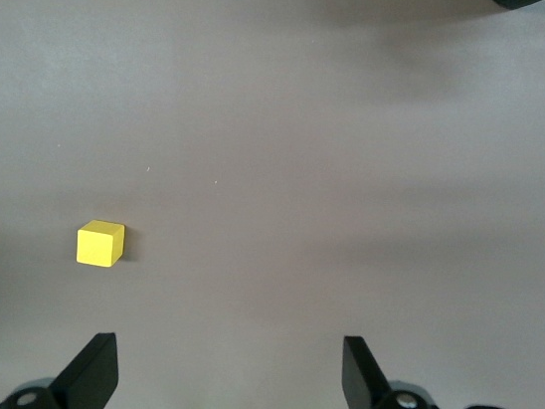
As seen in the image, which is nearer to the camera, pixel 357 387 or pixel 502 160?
pixel 357 387

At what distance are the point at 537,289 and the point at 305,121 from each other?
0.45 metres

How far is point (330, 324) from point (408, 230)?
0.636 ft

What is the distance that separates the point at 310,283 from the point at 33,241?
1.417 ft

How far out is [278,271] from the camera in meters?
0.60

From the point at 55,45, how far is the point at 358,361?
0.56 meters

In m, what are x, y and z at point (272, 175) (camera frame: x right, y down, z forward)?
(0.000, -0.042, 0.558)

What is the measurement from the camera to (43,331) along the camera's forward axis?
2.008 feet

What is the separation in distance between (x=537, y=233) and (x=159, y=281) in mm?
583

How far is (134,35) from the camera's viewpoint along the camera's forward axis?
505 mm

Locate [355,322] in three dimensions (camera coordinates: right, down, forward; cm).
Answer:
(13.3, 19.0, 62.2)

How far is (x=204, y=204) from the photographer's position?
1.858ft

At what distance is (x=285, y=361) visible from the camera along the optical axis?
0.64m

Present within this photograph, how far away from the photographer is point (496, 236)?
0.59 metres

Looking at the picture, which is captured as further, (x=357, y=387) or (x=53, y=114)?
(x=53, y=114)

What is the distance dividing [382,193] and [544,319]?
0.35 meters

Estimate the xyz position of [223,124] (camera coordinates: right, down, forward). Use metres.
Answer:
(-0.069, -0.112, 0.538)

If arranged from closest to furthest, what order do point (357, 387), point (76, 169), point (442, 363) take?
point (357, 387) → point (76, 169) → point (442, 363)

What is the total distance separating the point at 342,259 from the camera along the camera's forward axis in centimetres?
59.4

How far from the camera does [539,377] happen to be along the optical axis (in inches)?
25.84

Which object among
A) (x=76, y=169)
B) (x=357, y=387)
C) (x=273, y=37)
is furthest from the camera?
(x=76, y=169)

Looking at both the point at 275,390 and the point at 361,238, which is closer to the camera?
the point at 361,238

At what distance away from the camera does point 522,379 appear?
2.155 ft
